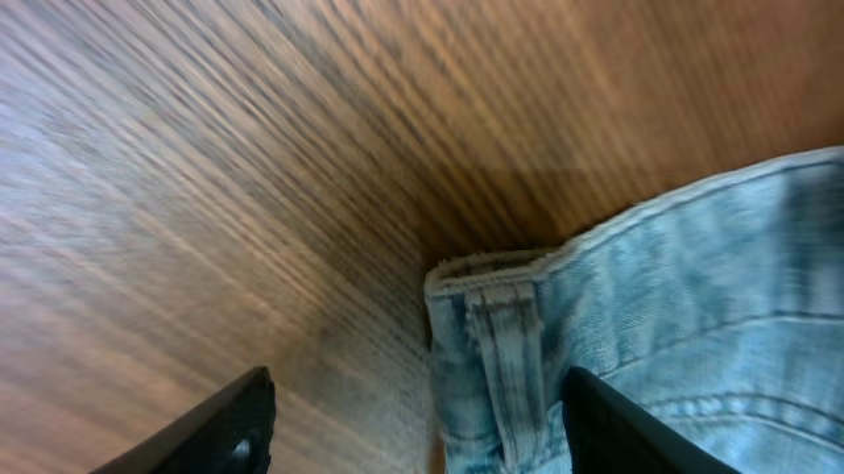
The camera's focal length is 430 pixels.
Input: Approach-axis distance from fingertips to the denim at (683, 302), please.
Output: About 0.8 inches along the axis.
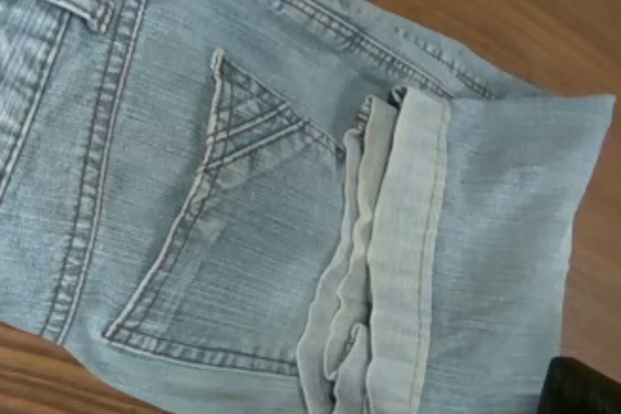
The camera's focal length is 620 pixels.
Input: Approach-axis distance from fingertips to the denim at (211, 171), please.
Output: About 7.5 inches along the axis.
